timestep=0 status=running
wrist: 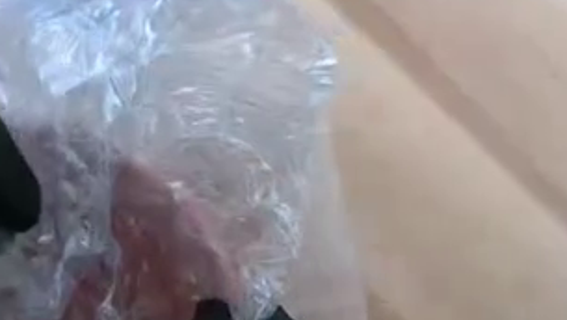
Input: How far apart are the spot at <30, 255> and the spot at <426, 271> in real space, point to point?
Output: Straight line: 4.4 inches.
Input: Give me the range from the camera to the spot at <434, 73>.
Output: 7.8 inches from the camera.
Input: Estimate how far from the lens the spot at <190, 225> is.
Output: Roughly 4.9 inches from the viewpoint.
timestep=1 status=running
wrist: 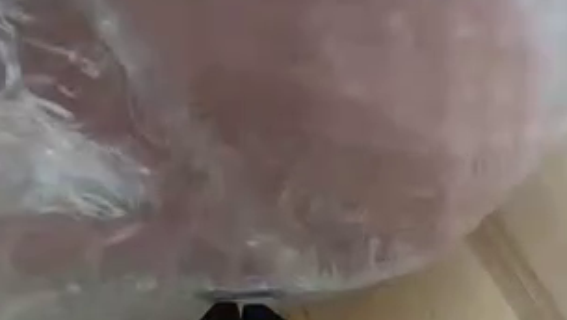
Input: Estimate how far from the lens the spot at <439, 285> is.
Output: 5.4 inches or so.
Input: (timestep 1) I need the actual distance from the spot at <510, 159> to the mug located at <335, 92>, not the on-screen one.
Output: Close to 1.7 inches.
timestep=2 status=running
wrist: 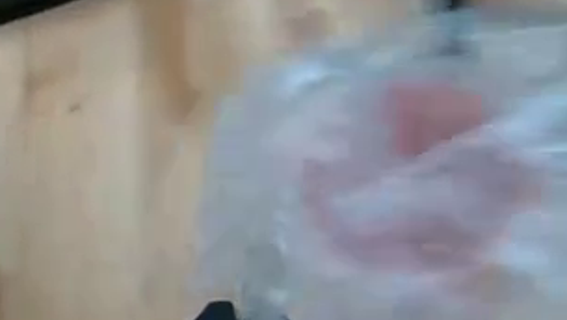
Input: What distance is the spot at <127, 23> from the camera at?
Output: The depth is 18.4 inches.
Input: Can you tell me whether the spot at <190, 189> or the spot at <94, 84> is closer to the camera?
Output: It's the spot at <190, 189>.
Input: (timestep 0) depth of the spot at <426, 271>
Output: It's roughly 7.1 inches from the lens.
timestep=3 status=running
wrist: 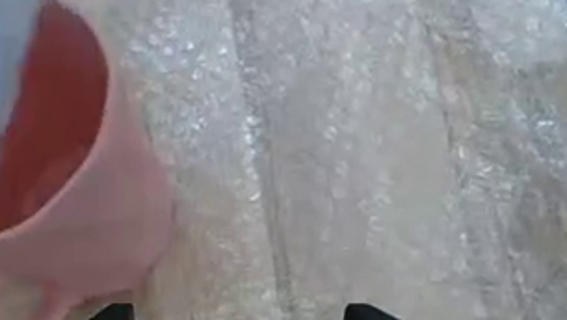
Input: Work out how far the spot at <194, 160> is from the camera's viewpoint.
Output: 10.5 inches or so.
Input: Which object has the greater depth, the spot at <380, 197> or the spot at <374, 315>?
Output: That's the spot at <380, 197>.
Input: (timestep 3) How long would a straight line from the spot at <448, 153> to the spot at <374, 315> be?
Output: Close to 6.6 inches.
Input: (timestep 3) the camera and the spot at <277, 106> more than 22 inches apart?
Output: no
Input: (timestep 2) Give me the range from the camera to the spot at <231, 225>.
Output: Close to 13.7 inches.
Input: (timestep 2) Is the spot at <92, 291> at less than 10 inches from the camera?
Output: no
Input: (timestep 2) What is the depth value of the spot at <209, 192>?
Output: Roughly 14.3 inches from the viewpoint.
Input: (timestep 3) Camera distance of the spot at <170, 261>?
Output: The camera is 9.7 inches from the spot at <170, 261>.
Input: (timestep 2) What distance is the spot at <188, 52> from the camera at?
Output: Somewhere near 17.2 inches.
